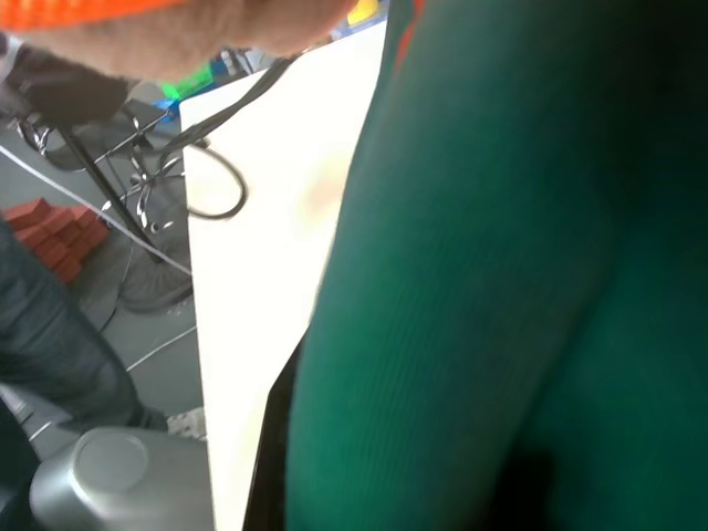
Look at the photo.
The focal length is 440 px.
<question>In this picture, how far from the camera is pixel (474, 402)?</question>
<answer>2.4 in</answer>
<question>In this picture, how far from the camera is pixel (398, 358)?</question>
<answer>2.4 in</answer>
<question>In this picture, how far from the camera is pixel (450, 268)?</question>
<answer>2.3 in</answer>
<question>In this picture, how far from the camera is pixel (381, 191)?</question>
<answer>2.4 in</answer>
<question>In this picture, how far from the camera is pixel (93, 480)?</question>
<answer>13.3 in</answer>
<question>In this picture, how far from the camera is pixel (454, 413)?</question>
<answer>2.4 in</answer>
